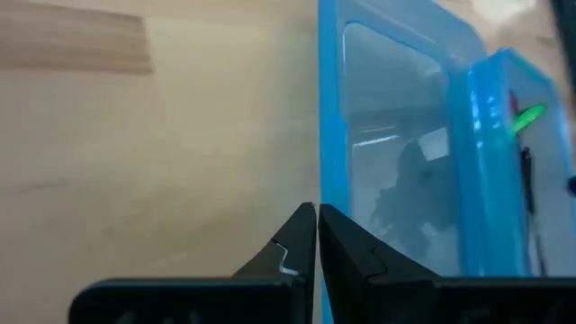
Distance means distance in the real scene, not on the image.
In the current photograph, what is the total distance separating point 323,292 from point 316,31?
0.14 metres

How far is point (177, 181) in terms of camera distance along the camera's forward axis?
0.11 m

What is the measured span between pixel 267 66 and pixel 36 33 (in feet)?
0.28

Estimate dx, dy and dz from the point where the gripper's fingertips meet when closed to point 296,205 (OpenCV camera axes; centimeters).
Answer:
(-0.7, 0.0, 2.9)

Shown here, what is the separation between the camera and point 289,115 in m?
0.14

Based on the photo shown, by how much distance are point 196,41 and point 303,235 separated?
0.310ft

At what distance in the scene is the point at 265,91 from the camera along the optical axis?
139 millimetres

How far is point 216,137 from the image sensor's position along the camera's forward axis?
0.12 m

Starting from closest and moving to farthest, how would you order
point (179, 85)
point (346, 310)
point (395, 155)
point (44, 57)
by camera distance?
point (346, 310)
point (44, 57)
point (179, 85)
point (395, 155)

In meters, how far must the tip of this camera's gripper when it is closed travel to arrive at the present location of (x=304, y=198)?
0.03

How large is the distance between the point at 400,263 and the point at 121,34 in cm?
11.8

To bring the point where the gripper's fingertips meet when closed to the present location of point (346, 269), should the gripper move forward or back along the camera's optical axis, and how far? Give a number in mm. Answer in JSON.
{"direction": "back", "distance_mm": 40}

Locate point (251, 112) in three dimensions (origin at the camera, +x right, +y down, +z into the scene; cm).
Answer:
(-1.8, -2.3, 13.3)

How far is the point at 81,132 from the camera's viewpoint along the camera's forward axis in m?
0.09

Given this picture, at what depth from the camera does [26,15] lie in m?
0.09

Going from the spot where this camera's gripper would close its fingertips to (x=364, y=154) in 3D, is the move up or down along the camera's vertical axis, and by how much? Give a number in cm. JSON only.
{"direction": "up", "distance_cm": 2.5}

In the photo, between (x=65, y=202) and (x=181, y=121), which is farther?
(x=181, y=121)

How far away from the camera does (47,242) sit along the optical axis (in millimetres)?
84

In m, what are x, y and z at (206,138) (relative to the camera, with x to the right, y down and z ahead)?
(-0.034, -0.011, 0.118)

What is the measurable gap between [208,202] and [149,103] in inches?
1.69

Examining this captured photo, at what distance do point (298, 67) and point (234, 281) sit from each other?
137 millimetres

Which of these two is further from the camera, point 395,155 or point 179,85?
point 395,155

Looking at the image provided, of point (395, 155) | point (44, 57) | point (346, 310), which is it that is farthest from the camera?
point (395, 155)

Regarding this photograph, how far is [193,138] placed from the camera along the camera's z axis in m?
0.12

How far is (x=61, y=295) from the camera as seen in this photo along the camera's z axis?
8.4cm

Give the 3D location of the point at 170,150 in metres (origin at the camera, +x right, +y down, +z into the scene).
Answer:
(-0.045, -0.005, 0.109)
